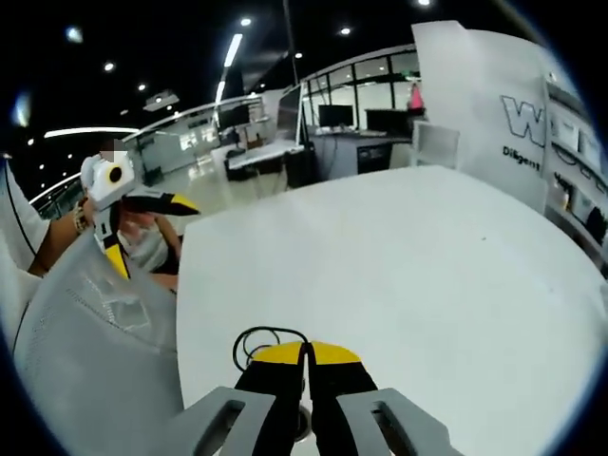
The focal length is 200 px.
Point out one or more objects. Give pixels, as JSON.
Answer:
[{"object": "ring", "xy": [261, 339]}]

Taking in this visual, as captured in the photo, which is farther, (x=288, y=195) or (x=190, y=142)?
(x=190, y=142)

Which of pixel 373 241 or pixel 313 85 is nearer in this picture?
pixel 373 241

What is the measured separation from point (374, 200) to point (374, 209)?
5.3 cm

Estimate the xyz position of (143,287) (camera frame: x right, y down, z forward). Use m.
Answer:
(-0.251, 0.068, 0.230)

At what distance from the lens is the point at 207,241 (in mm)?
404

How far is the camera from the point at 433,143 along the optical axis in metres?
1.277

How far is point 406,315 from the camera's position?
215 millimetres

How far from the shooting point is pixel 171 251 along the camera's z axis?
32.36 inches

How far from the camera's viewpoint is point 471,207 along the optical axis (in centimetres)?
43.9

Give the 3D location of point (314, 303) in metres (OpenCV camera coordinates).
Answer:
(0.011, 0.078, 0.250)

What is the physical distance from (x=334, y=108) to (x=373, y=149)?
2.991 feet

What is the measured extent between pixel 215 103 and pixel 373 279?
5452 mm

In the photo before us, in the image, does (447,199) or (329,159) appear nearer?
(447,199)

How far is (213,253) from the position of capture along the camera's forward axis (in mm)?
366

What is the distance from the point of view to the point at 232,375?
172 mm

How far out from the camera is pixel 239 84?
3466mm

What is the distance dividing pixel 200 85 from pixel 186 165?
2.124 meters
